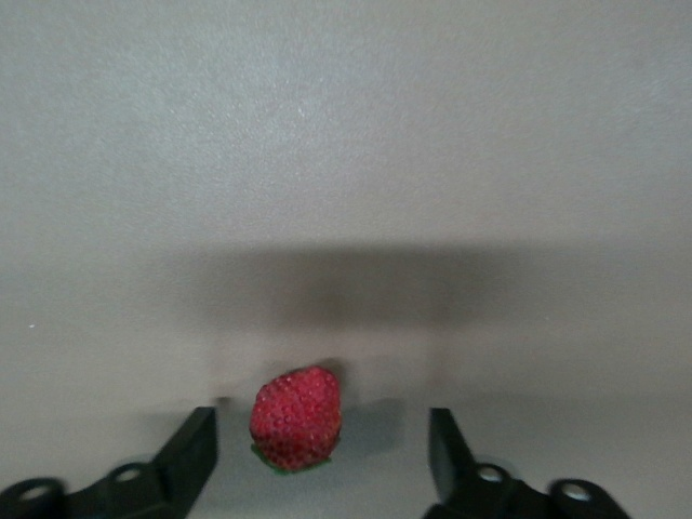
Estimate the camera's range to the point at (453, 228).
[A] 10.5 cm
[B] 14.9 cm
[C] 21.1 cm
B
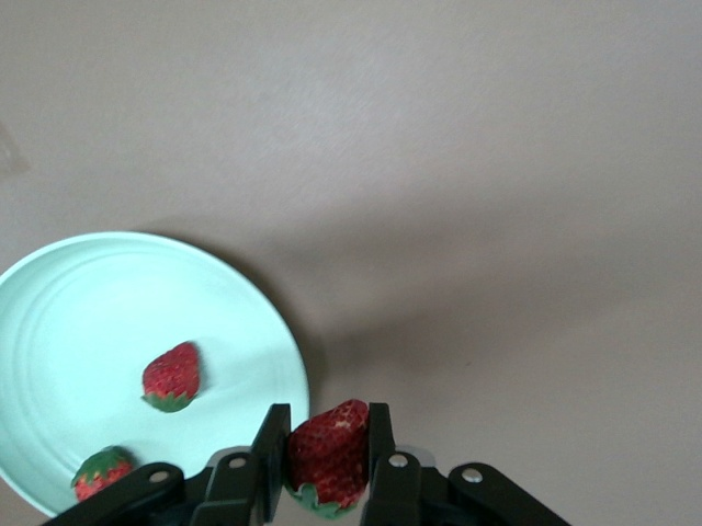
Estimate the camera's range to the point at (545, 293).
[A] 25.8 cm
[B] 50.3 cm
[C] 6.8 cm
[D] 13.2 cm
A
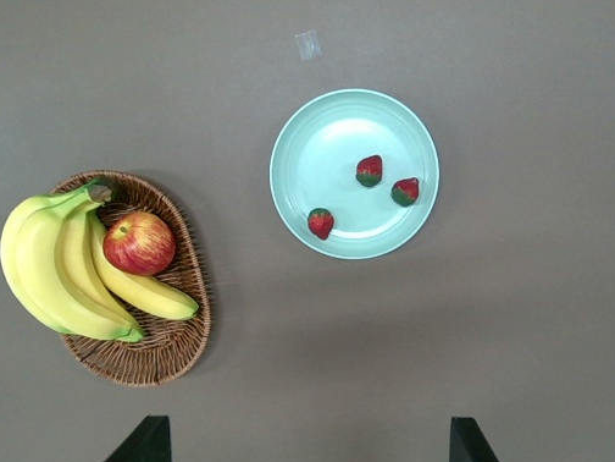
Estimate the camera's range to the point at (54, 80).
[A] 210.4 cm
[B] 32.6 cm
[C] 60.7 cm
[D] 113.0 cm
C
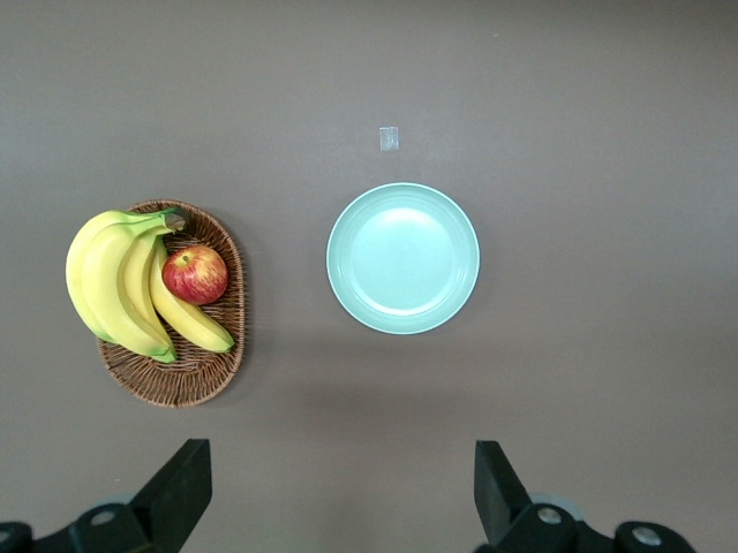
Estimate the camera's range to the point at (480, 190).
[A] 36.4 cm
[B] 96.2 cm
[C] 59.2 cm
C
